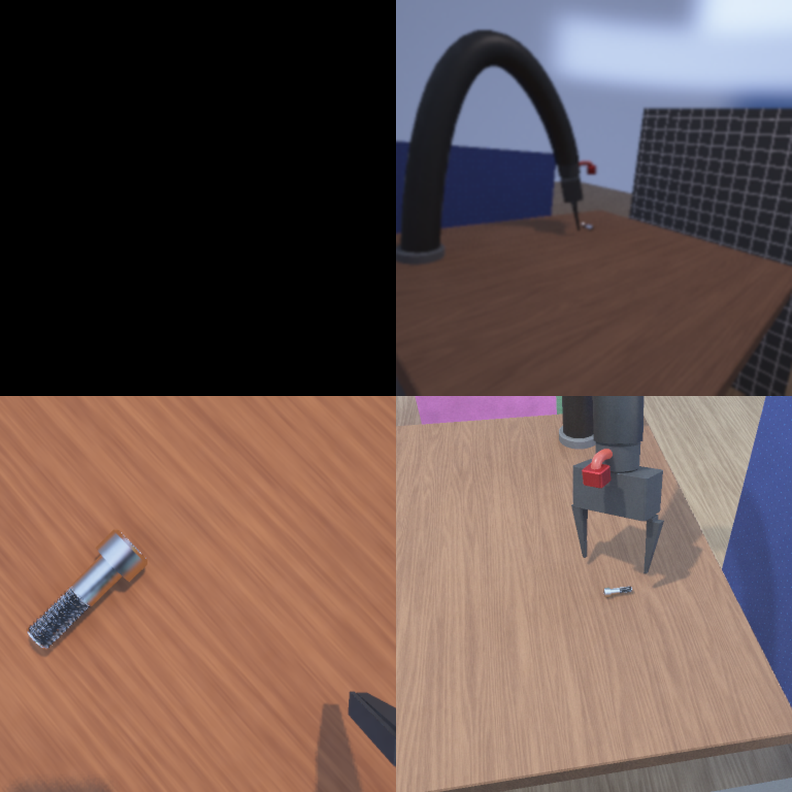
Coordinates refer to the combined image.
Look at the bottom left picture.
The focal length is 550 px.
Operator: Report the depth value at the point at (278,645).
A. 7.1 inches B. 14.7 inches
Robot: A
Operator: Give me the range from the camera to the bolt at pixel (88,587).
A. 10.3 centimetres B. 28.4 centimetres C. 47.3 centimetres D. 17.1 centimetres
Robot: D
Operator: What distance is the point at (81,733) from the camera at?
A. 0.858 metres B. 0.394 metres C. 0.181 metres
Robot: C
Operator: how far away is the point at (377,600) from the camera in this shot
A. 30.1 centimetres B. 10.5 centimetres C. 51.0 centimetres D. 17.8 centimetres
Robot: D
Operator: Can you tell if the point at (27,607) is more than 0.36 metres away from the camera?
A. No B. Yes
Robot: A
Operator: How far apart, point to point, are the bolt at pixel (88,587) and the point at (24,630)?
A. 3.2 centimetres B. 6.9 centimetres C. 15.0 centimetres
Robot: A
